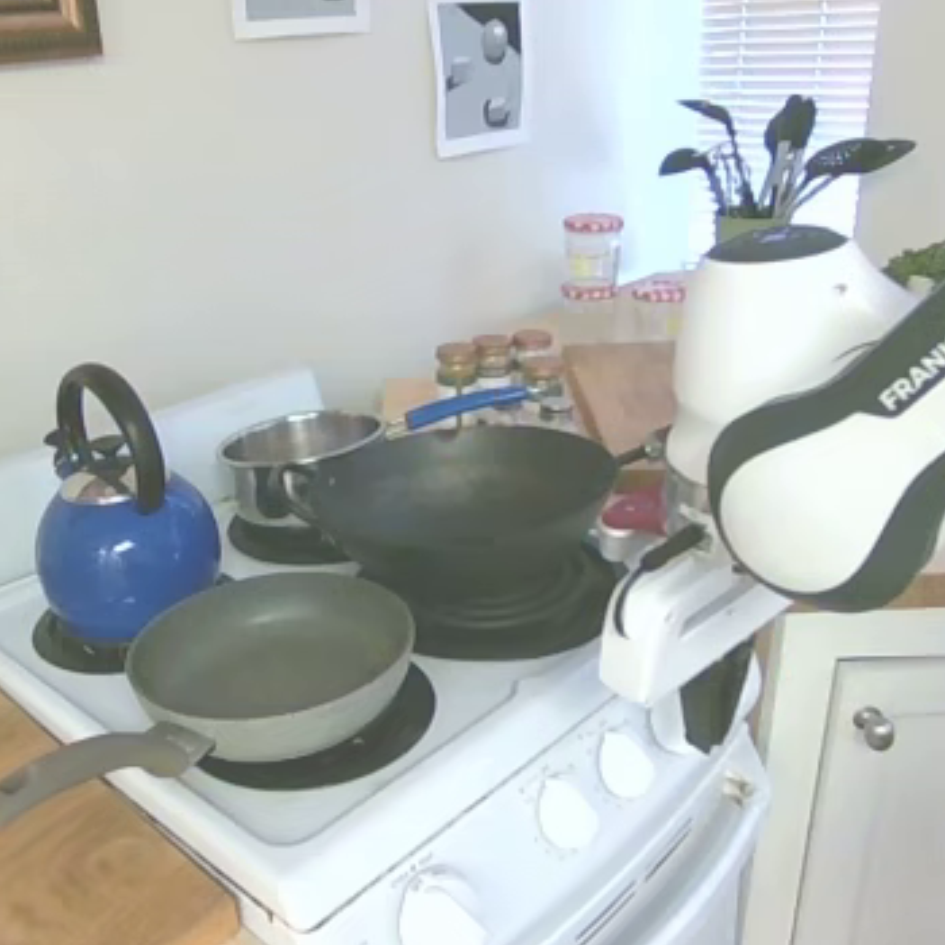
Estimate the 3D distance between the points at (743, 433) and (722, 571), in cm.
16.0
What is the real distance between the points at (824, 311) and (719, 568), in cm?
15.8
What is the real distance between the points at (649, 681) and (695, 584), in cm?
6.1
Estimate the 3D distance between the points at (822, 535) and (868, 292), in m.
0.14
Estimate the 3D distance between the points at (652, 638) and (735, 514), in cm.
13.6
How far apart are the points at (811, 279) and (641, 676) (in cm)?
23.1
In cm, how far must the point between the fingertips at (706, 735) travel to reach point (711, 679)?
7.3
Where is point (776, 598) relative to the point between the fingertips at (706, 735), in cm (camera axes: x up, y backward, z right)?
10.0, 5.7, 2.3
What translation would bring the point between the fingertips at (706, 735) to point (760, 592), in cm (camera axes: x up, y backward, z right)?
10.5, 7.3, 0.6
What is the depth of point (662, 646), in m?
0.59
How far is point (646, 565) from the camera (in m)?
0.58
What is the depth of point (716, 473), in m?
0.48
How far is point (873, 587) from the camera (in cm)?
44.2
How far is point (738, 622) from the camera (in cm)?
63.7
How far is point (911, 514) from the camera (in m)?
0.42
